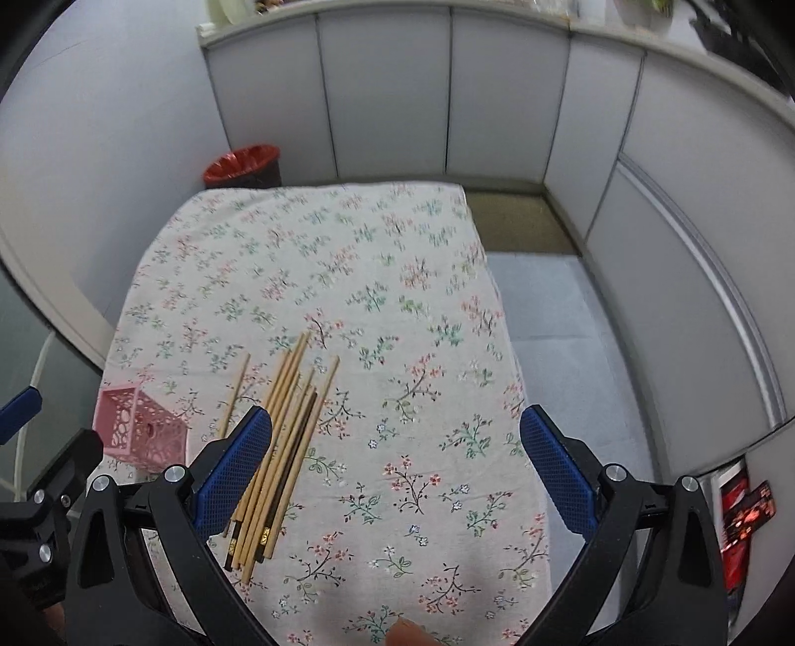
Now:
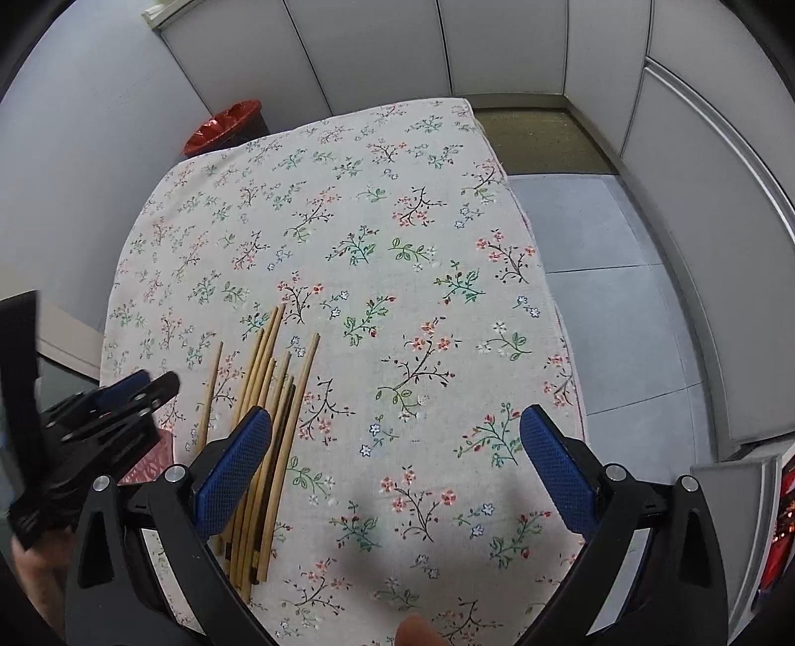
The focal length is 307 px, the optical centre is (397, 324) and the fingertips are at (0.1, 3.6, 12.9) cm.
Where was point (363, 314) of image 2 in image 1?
[375, 347]
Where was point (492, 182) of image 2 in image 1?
[475, 261]
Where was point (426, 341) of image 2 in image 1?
[421, 369]
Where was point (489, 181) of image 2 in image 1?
[473, 260]
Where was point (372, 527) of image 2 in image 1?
[375, 503]
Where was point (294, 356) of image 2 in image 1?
[317, 371]
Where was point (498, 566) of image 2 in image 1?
[473, 535]
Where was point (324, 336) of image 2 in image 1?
[343, 360]
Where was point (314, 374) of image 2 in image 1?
[333, 386]
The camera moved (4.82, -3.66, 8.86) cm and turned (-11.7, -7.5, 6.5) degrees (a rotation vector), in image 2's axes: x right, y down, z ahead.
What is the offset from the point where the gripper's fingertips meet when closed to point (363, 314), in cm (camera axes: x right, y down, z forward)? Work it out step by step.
Same point in image 1: (375, 347)
Lens distortion: small
With the camera's turn undone = (375, 347) rotated by (11.7, 7.5, -6.5) degrees = (414, 284)
Shift in x = 414 - 363 = 51 px
Pixels from centre = 414 - 397 = 17 px
Depth = (focal length * move right - pixels from centre * move ahead) / shift = (307 * 4.82 - 17 * 8.86) / 51 = (1479.74 - 150.62) / 51 = 1329.12 / 51 = 26.1 cm
Right of the camera = (x - centre x) * depth / focal length = (363 - 397) * 26.1 / 307 = -2.9 cm
Down from the camera = (y - centre y) * depth / focal length = (314 - 324) * 26.1 / 307 = -0.9 cm
From the fingertips = (right, down, depth) - fingertips = (-2.9, -0.9, 26.1) - (0.1, 3.6, 12.9) = (-3.0, -4.5, 13.2) cm
Would the fingertips close on that exact spot? no
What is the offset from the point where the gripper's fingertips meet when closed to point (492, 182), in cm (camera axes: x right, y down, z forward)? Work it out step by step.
Same point in image 1: (475, 261)
Lens distortion: too large to triangulate
Depth: about 28.6 cm
Right of the camera: about 9.9 cm
Down from the camera: about -14.9 cm
From the fingertips = (right, down, depth) - fingertips = (9.9, -14.9, 28.6) - (0.1, 3.6, 12.9) = (9.8, -18.5, 15.7) cm
Would the fingertips close on that exact spot? no
